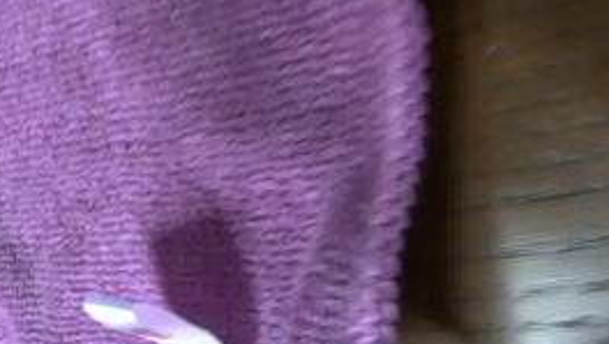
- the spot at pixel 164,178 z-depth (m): 0.128
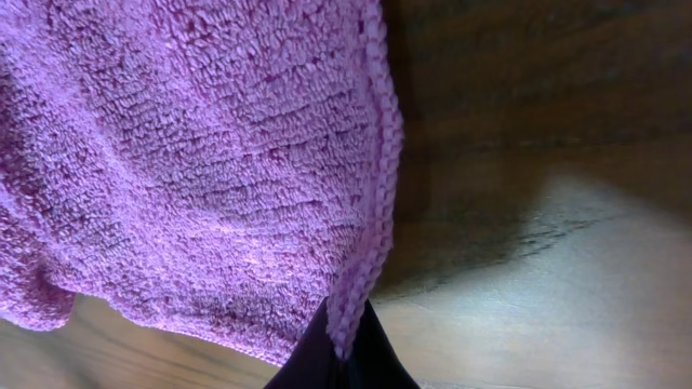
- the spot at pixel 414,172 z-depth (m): 0.073
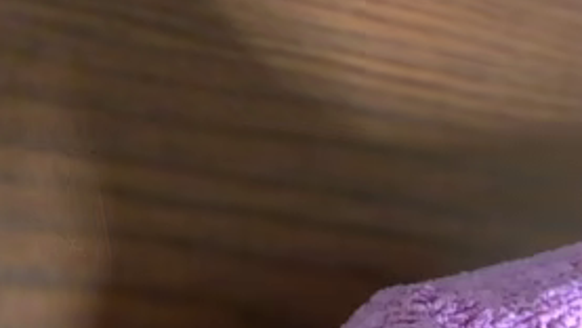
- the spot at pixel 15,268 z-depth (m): 0.180
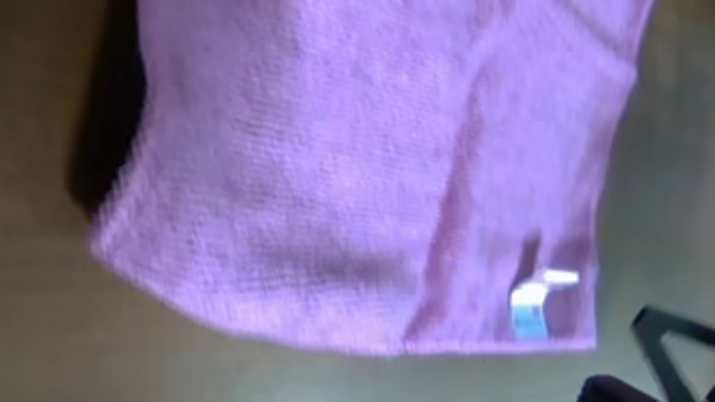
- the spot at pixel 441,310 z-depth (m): 0.264
